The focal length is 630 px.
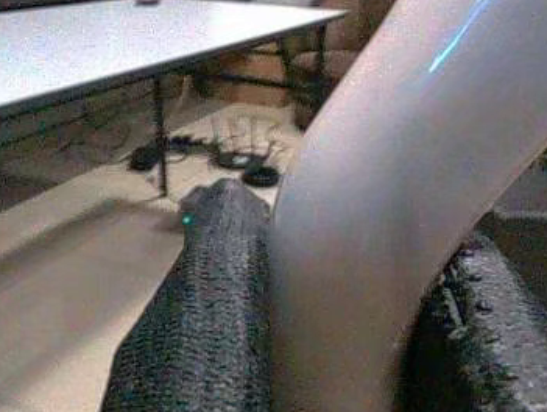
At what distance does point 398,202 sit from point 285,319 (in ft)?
0.06

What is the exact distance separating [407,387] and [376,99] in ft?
0.11

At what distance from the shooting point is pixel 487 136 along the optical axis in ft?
0.20

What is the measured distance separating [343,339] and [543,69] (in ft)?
0.11

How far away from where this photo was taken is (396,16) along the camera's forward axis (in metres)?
0.07

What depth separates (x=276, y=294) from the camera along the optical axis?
0.224 ft

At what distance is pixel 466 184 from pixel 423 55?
0.045 feet

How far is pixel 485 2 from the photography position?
59mm

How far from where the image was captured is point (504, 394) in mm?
55

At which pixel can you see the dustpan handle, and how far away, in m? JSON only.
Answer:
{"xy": [457, 113], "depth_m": 0.061}

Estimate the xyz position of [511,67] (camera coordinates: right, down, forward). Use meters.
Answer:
(0.023, -0.013, 0.060)

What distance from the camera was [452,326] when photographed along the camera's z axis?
2.51 inches

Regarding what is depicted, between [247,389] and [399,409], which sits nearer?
[247,389]

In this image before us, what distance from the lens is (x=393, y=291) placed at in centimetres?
6.5

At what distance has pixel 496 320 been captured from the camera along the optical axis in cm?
6.3

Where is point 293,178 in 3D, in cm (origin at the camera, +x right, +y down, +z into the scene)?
(0.2, -0.3, 7.0)
